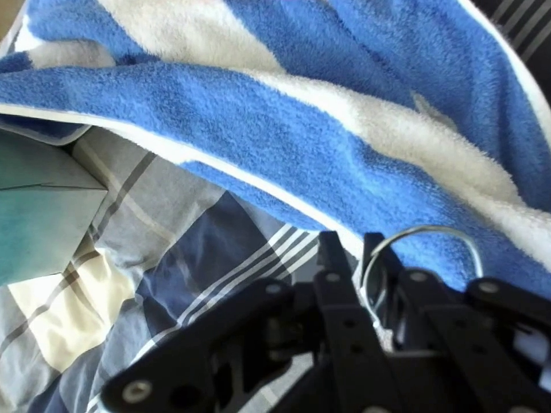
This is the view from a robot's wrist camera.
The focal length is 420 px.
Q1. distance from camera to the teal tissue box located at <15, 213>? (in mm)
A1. Approx. 355mm.

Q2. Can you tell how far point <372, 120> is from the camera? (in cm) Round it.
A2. Approx. 26cm.

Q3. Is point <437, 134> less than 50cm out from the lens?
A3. Yep.

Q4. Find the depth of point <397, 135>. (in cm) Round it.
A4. Approx. 26cm.

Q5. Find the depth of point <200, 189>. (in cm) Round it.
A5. Approx. 38cm.

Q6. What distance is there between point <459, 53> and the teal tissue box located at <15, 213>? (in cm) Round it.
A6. Approx. 36cm.

